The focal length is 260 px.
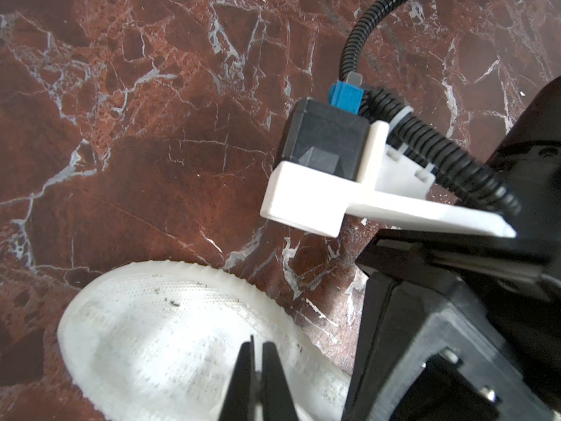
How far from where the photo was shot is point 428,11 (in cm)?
30.4

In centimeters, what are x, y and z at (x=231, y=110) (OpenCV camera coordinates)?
(-3.9, -7.4, 20.2)

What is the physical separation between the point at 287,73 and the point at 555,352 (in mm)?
222

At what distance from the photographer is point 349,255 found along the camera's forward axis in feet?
0.700

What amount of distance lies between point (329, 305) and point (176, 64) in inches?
8.21

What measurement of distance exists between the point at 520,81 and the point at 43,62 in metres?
0.481

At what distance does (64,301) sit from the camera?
0.144 m

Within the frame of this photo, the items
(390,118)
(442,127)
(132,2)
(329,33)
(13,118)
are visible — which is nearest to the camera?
(390,118)

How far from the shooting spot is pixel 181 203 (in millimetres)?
177

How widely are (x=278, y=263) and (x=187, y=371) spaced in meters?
0.087

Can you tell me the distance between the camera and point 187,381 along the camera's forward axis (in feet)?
0.442

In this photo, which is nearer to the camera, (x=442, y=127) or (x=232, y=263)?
(x=232, y=263)

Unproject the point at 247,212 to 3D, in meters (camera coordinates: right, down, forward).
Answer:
(-0.025, 0.001, 0.192)

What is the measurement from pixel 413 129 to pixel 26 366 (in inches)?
8.94

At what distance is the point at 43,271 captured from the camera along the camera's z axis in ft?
0.470

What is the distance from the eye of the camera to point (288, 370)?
0.150 meters

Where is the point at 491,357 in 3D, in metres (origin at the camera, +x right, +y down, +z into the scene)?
(0.078, 0.051, 0.103)

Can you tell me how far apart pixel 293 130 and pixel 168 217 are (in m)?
0.116

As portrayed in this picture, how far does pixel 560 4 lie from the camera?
1.304 ft

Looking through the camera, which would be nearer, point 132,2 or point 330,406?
point 330,406

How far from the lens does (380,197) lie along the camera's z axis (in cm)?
9.8

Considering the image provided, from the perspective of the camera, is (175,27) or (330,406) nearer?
(330,406)

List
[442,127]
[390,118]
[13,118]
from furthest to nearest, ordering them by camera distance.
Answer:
[442,127] → [13,118] → [390,118]
